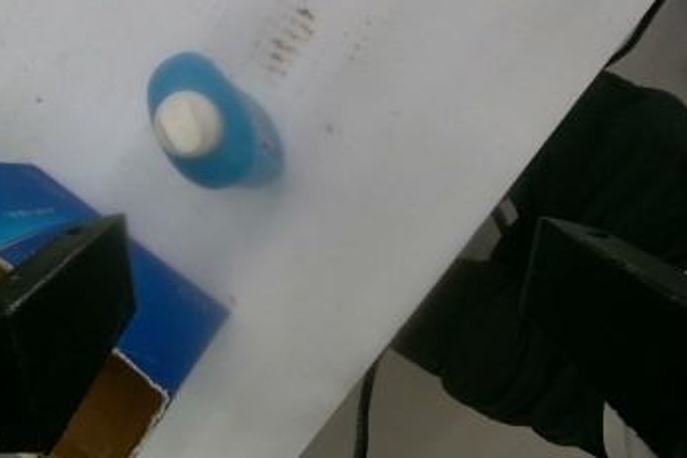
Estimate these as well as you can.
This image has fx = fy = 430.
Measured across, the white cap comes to 3.4 cm.
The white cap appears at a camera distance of 20.7 cm.
